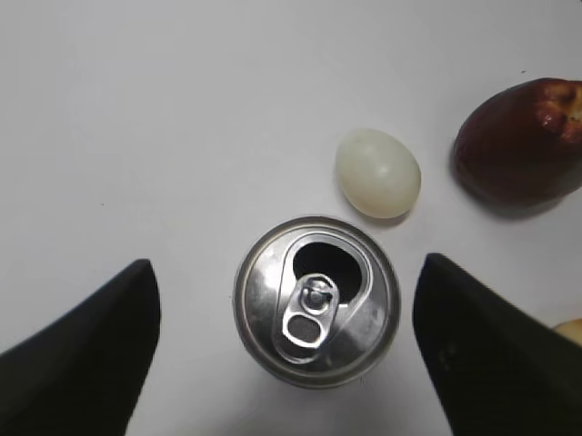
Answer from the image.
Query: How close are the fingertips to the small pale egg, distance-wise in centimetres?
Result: 12.2
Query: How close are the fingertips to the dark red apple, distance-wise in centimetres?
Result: 15.0
